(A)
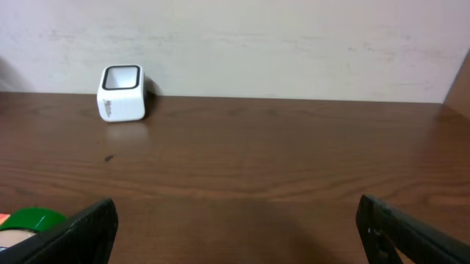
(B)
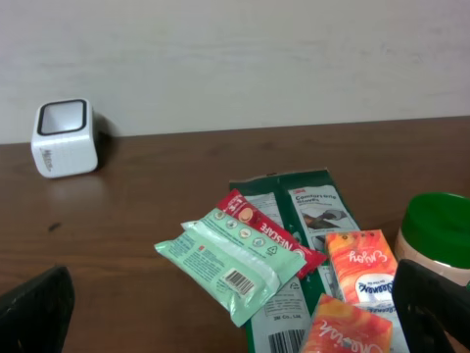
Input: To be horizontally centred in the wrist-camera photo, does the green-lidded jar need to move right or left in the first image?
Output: right
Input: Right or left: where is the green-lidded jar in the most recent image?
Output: right
